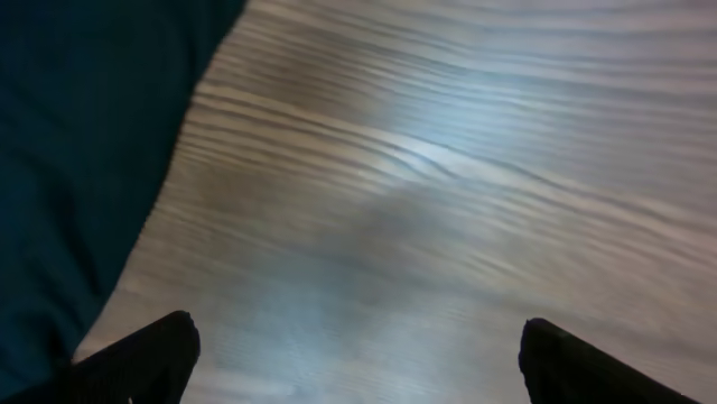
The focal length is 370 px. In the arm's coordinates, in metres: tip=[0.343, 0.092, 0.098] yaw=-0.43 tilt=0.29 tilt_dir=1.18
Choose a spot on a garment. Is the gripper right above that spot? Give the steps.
Garment: pixel (84, 146)
Going straight down, the gripper lands at: (360, 231)
Gap right in the image ≈ -0.137 m
Gap up in the image ≈ 0.045 m
Image right, in the arm's axes = (cos(yaw), sin(yaw)) = (cos(-0.43), sin(-0.43)) = (0.909, -0.417)
Image up, in the arm's axes = (-sin(yaw), cos(yaw)) = (0.417, 0.909)
Move = gap right · image right + gap up · image up = -0.137 · (0.909, -0.417) + 0.045 · (0.417, 0.909) = (-0.106, 0.098) m
Target = tip + move = (0.343, 0.092) + (-0.106, 0.098) = (0.237, 0.190) m
Length of the move = √((-0.106)² + 0.098²) = 0.144 m
Lined up (within 0.02 m)? 0.144 ≥ 0.02, so no
